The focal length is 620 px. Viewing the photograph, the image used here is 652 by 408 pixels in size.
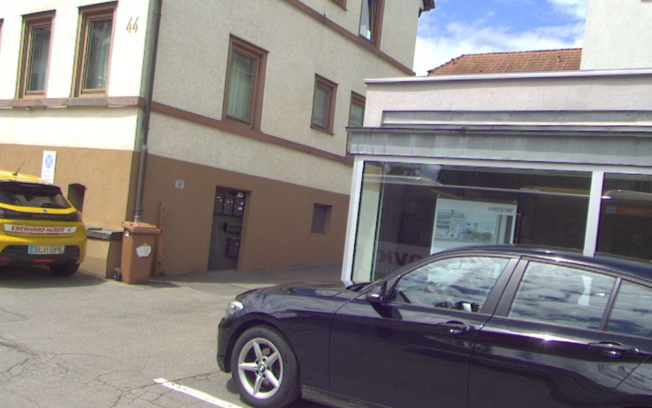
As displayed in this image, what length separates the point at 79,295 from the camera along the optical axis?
852 cm

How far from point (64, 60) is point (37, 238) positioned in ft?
13.7

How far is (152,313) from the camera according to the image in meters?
7.85

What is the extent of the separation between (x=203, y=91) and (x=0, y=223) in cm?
423

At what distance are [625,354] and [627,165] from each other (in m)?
2.54

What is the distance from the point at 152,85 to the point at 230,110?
238 centimetres

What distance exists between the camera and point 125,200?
1025cm

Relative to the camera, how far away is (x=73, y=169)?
11.2 m

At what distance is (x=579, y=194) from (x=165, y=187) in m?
7.61

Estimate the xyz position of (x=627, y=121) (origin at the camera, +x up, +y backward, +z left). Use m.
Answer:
(0.78, -6.03, -2.98)

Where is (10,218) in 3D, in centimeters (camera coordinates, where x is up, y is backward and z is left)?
(-20, -858, 425)

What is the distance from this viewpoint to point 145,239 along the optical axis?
982 cm

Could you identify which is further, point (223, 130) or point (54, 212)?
point (223, 130)

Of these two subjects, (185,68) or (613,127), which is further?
(185,68)

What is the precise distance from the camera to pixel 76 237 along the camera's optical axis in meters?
9.30

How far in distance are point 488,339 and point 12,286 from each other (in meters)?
7.13

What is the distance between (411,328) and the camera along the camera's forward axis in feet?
13.0

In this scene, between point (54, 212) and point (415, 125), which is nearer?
point (415, 125)

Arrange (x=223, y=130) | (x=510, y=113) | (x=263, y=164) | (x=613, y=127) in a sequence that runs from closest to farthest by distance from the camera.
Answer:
1. (x=613, y=127)
2. (x=510, y=113)
3. (x=223, y=130)
4. (x=263, y=164)

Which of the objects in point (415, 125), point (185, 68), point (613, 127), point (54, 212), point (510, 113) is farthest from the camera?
point (185, 68)

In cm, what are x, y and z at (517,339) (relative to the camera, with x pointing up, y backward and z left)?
(-79, -367, -116)

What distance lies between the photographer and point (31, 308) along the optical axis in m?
7.48

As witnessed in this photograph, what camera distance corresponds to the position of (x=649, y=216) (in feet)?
35.6
